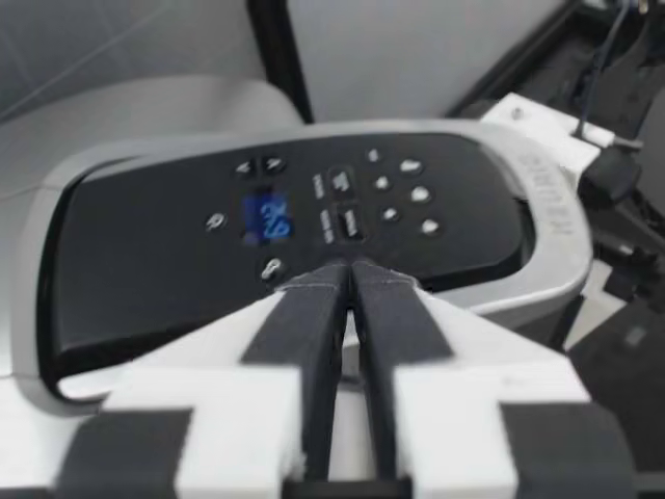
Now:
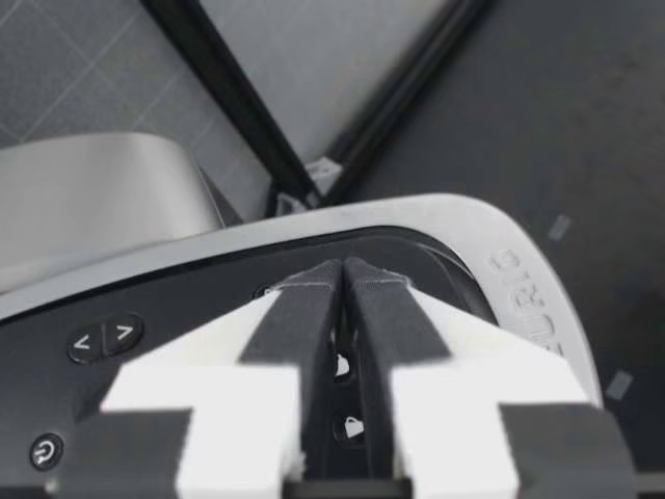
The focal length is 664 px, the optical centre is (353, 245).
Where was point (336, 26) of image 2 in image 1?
[375, 94]
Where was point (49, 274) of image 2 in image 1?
[209, 141]
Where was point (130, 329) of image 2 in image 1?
[276, 163]
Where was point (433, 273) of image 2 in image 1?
[482, 158]
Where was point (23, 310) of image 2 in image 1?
[193, 154]
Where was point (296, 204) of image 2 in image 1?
hidden
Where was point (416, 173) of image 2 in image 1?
hidden
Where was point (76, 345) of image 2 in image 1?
[236, 170]
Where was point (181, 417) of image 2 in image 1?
on the gripper
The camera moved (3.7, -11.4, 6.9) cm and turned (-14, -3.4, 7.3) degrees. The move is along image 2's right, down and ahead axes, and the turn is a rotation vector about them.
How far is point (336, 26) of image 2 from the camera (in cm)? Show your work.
Same point in image 1: (375, 94)
Lens distortion: small
With the camera's turn undone = (375, 94) rotated by (14, 3.4, -7.3) degrees = (386, -95)
Shift in y = -95 - 26 = -121 px
Pixels from centre = -95 - 245 = -340 px
Depth = (focal length * move down - pixels from centre * move ahead) / shift = (664 * (-11.4) - (-340) * 6.9) / (-121) = (-7569.6 - (-2346)) / (-121) = -5223.6 / (-121) = 43.2 cm
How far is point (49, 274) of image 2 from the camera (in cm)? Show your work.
Same point in image 1: (209, 141)
Lens distortion: small
With the camera's turn undone = (209, 141) rotated by (14, 3.4, -7.3) degrees = (218, -14)
Shift in y = -14 - 274 = -288 px
Pixels from centre = -14 - 245 = -259 px
Depth = (focal length * move down - pixels from centre * move ahead) / shift = (664 * (-11.4) - (-259) * 6.9) / (-288) = (-7569.6 - (-1787.1)) / (-288) = -5782.5 / (-288) = 20.1 cm
